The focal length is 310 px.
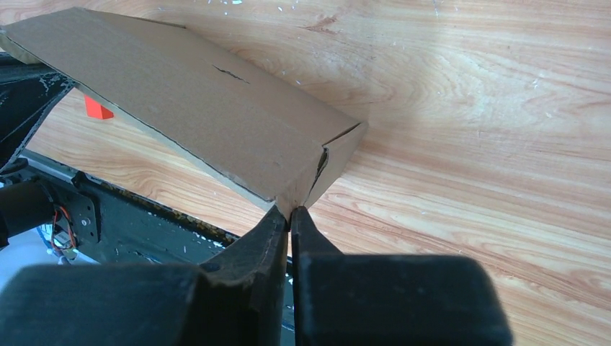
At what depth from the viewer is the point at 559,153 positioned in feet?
0.616

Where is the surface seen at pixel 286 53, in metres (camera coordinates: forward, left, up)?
(0.237, 0.012, 0.090)

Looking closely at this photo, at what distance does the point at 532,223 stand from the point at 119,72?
0.878 ft

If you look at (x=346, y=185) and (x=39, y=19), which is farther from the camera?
(x=346, y=185)

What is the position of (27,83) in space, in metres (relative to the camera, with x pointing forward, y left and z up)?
(0.177, 0.159, 0.051)

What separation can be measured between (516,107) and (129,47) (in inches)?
9.16

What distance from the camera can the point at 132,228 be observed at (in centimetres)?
38.1

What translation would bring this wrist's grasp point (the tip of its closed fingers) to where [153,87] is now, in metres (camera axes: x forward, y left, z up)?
(0.007, 0.070, 0.061)

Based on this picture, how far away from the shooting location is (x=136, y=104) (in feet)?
0.484

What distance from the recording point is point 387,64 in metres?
0.211

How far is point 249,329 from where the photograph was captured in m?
0.062

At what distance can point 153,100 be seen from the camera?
151mm

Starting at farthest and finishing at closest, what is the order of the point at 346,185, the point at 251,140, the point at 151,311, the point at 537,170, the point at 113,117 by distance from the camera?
the point at 113,117, the point at 346,185, the point at 537,170, the point at 251,140, the point at 151,311

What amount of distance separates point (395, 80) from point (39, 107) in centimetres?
22.9

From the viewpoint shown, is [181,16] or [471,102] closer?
[471,102]

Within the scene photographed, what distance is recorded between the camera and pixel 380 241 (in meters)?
0.253

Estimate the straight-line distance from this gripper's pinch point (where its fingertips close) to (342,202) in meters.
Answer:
0.114

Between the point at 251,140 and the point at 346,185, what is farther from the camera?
the point at 346,185

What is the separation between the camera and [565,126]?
18.2 centimetres

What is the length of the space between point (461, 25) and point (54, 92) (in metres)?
0.255

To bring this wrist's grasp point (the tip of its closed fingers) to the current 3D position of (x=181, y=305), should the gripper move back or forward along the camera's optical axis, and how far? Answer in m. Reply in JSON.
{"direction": "back", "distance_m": 0.115}

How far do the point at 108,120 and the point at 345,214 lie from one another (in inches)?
11.00

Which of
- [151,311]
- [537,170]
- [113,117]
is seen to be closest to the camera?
[151,311]

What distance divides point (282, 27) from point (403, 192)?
155 millimetres

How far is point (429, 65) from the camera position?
0.659 ft

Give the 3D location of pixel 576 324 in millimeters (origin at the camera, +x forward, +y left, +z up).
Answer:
(213, -190, -106)

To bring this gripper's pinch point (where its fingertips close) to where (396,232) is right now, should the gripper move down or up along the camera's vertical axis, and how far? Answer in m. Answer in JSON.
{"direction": "down", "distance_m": 0.031}
